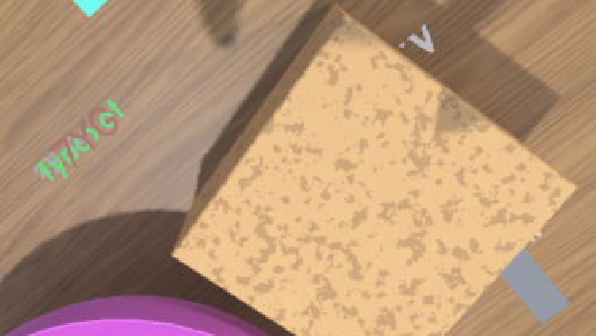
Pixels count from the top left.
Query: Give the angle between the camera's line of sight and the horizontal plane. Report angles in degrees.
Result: 73
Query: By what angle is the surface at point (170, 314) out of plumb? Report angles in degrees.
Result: 3
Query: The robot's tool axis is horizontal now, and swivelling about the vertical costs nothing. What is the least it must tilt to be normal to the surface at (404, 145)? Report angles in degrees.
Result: 90
